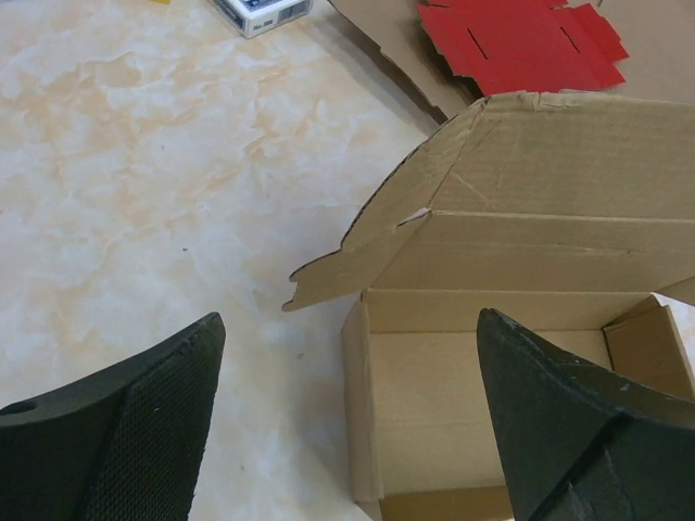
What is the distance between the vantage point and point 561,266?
20.9 centimetres

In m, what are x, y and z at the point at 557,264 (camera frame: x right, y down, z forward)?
(0.093, 0.002, 0.207)

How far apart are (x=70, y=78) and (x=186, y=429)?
0.28 m

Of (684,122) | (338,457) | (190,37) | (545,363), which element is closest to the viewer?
(545,363)

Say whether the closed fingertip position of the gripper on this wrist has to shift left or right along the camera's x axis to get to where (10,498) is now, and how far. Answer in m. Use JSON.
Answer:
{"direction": "left", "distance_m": 0.044}

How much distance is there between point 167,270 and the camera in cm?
26.4

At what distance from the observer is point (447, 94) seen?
0.36 metres

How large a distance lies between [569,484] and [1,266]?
273mm

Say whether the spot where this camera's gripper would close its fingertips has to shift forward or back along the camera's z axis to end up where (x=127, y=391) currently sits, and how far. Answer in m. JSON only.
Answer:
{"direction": "back", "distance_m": 0.063}

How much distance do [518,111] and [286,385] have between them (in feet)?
0.62

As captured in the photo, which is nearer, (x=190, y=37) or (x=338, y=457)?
(x=338, y=457)

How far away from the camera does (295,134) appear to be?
12.94 inches

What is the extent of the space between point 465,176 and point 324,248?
16.4 centimetres

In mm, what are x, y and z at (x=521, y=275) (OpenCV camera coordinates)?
(80, 7, 215)

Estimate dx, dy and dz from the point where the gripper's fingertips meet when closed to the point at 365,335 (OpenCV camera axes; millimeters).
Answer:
(7, 17, 79)

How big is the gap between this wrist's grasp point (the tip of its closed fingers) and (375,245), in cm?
3.3

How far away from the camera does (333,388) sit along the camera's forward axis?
262 mm

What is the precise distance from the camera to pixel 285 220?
0.30 meters

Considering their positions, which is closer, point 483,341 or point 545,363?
point 545,363

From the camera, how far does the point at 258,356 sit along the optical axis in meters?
0.26

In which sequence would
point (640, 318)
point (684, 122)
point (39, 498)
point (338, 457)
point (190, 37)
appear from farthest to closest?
point (190, 37) > point (640, 318) > point (338, 457) > point (684, 122) > point (39, 498)

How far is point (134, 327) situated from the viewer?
247 millimetres

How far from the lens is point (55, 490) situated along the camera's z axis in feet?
0.21

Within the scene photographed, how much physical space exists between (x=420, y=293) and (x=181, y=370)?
0.14 metres

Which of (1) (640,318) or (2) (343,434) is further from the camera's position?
(1) (640,318)

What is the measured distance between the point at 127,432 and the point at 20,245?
0.21m

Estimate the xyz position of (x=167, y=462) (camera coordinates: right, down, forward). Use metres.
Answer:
(-0.040, 0.045, 0.104)
